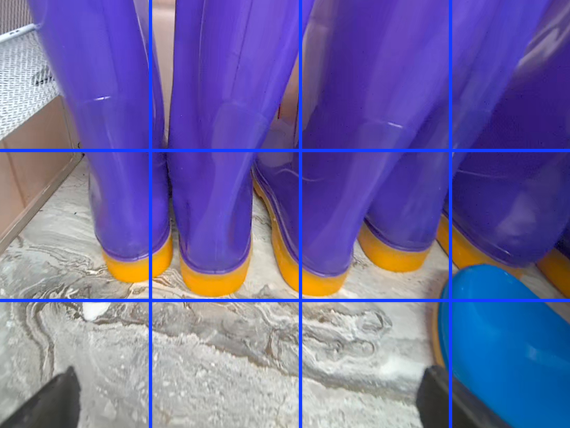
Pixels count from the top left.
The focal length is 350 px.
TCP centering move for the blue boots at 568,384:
Right: 18.1cm; down: 9.5cm.
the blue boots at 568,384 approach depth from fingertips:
6.6cm.
